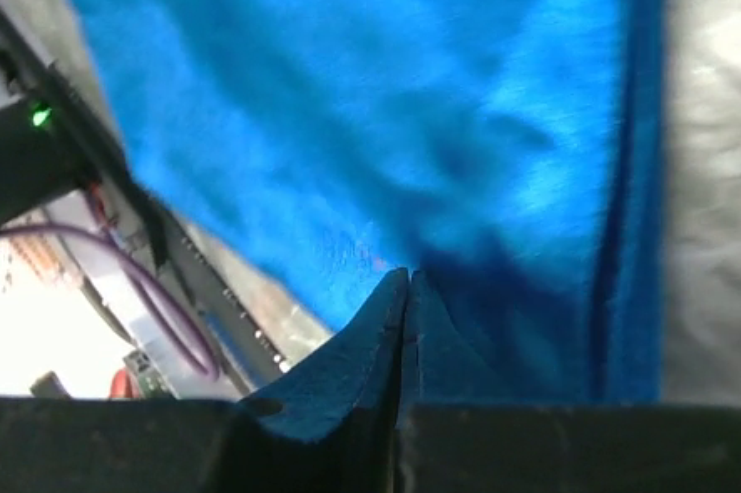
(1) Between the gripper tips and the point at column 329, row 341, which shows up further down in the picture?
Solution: the point at column 329, row 341
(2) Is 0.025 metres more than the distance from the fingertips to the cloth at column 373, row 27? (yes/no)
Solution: no
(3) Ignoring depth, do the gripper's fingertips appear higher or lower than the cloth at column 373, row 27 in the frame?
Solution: lower
